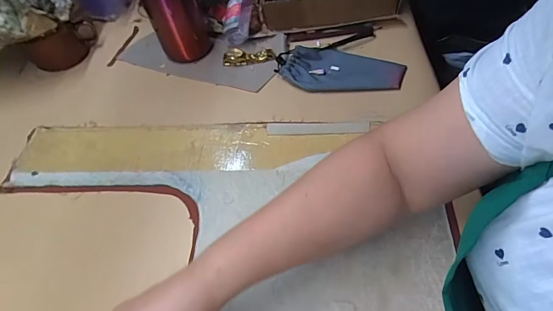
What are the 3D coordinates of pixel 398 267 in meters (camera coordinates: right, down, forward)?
(0.126, 0.115, 0.353)

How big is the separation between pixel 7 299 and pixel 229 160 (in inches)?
10.67

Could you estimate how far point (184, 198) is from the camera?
1.444ft

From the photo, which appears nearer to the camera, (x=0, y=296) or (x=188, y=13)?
(x=0, y=296)

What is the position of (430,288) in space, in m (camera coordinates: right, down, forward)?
(0.153, 0.132, 0.333)

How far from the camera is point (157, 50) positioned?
598mm

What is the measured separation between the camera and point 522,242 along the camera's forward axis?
19.2cm

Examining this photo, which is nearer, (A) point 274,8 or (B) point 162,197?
(B) point 162,197

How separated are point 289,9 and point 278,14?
21 millimetres

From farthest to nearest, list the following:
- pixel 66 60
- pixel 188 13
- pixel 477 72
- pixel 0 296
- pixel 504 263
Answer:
pixel 66 60 > pixel 188 13 > pixel 0 296 > pixel 477 72 > pixel 504 263

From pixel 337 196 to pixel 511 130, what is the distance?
0.448 ft

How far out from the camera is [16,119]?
57.4 centimetres

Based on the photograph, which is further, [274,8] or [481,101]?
[274,8]

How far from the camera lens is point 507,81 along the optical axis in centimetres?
20.3

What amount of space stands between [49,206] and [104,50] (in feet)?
0.916

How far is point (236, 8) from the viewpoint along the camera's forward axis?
22.85 inches

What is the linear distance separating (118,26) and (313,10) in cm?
33.3

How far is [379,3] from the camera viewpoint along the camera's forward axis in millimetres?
553

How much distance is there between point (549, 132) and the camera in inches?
6.85

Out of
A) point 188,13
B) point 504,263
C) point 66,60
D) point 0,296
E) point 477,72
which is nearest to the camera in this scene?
point 504,263

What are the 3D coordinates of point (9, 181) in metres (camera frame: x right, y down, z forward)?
(-0.315, 0.032, 0.481)

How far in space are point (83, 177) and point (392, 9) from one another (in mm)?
502

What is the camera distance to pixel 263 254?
28.5cm
